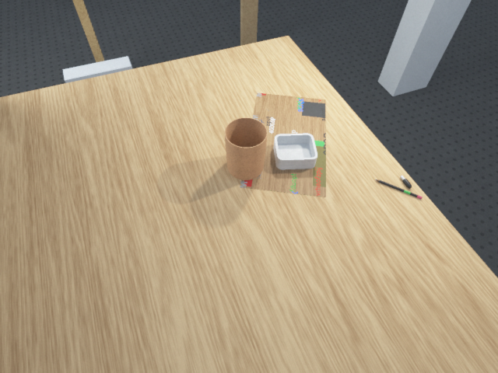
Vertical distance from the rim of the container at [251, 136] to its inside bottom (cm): 12.4
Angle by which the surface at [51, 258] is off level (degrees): 0
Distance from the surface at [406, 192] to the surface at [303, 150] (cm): 28.6
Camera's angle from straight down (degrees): 36
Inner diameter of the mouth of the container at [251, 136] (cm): 9.9
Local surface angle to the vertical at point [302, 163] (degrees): 1
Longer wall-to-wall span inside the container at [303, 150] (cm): 9.5
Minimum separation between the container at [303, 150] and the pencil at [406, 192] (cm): 15.8
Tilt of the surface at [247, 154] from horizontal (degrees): 90
